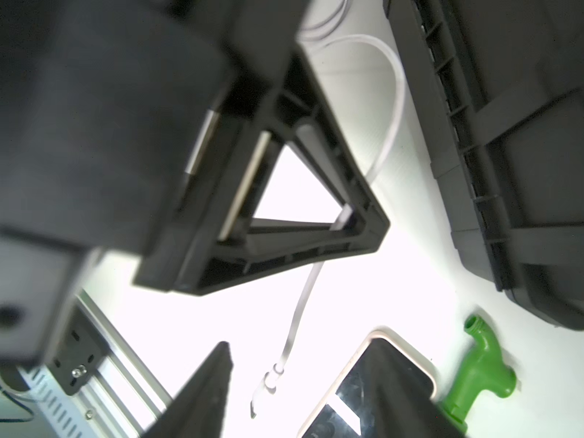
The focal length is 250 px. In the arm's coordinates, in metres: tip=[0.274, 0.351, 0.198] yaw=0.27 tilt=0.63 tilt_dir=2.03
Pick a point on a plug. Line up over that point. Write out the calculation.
Plug: pixel (268, 381)
Spot straight below the gripper: (321, 291)
Error right in the picture ≈ -0.059 m
Error up in the picture ≈ -0.093 m
Picture right, in the arm's axes = (cos(yaw), sin(yaw)) = (cos(0.27), sin(0.27)) = (0.964, 0.267)
Picture up, in the arm's axes = (-sin(yaw), cos(yaw)) = (-0.267, 0.964)
Move = error right · picture right + error up · picture up = -0.059 · (0.964, 0.267) + (-0.093) · (-0.267, 0.964) = (-0.032, -0.105) m
New position = tip + move = (0.274, 0.351) + (-0.032, -0.105) = (0.242, 0.246) m
Length of the move = √((-0.032)² + (-0.105)²) = 0.110 m
Lined up before the move (within 0.02 m)? 0.110 ≥ 0.02, so no
